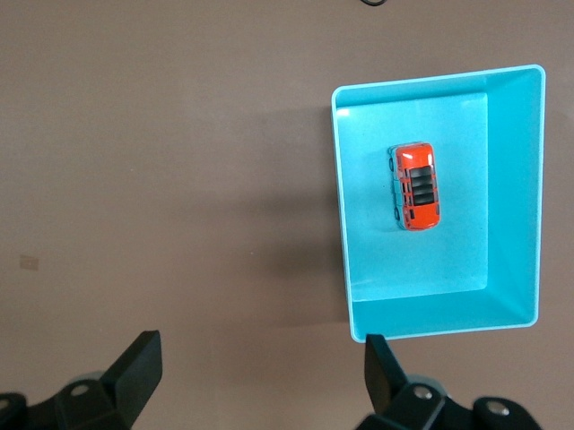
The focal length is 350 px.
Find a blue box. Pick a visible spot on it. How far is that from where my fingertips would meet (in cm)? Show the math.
Where the fingertips would meet: pixel (266, 342), depth ≈ 16.4 cm
Blue box: pixel (461, 275), depth ≈ 53.0 cm
Forward = object depth - fingertip depth = 53.0 - 16.4 = 36.6 cm
Right of the fingertips ≈ 27.5 cm
Down from the fingertips ≈ 3.1 cm
Straight-line distance = √(forward² + right² + down²) = √(36.6² + 27.5² + 3.1²) = 45.9 cm
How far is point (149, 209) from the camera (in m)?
0.519
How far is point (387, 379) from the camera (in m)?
0.115
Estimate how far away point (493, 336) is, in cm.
55.0
